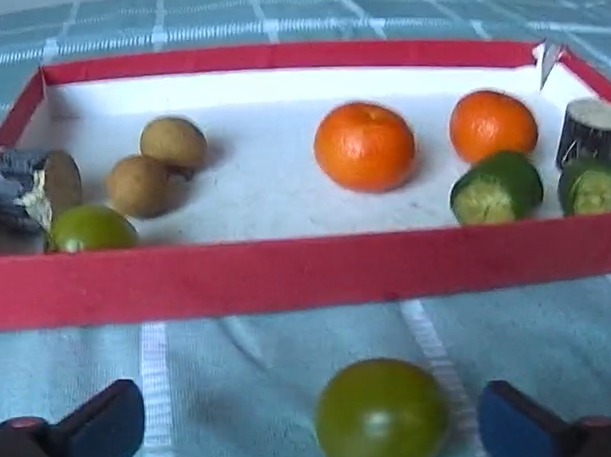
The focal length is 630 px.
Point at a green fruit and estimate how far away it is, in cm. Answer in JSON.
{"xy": [382, 417], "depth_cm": 14.7}
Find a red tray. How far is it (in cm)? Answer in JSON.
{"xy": [334, 272], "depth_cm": 20.7}
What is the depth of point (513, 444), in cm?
11.6
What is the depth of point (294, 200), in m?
0.273
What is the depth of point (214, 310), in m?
0.211
